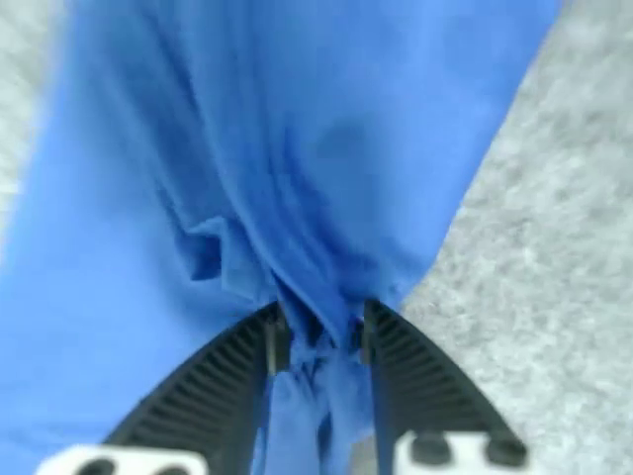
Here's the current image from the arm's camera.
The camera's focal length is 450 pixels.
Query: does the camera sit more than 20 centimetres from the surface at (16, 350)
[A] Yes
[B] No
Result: B
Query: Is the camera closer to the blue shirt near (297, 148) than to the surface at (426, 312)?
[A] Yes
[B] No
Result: A
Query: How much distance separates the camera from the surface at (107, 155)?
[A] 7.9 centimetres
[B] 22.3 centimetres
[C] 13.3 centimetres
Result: C
